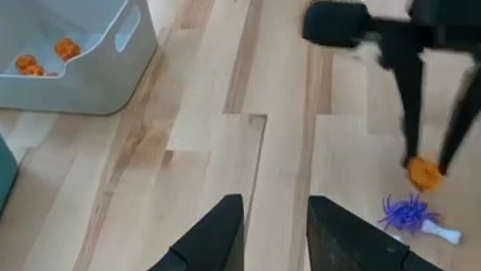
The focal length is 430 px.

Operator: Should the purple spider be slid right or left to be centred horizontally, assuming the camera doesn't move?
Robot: Left
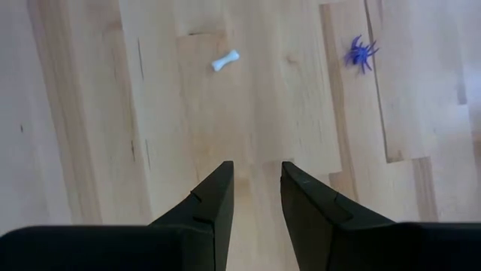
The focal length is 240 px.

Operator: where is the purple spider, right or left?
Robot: Right
